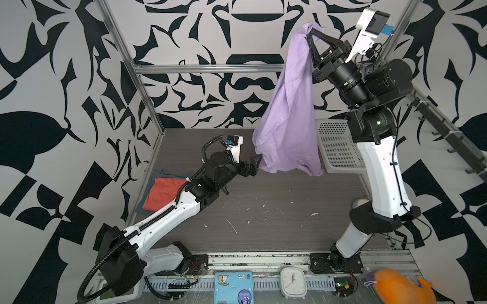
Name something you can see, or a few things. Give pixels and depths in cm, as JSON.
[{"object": "black hook rail", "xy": [448, 131], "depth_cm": 60.1}]
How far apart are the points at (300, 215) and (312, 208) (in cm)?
6.6
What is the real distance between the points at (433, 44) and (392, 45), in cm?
18.6
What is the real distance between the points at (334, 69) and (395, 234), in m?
0.87
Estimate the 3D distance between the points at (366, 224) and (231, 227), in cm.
54.2
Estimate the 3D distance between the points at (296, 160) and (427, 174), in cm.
46.3
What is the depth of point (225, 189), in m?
0.68
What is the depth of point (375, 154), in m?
0.42
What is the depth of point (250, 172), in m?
0.67
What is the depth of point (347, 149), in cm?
113.4
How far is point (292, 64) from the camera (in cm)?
45.4
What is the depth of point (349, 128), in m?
0.44
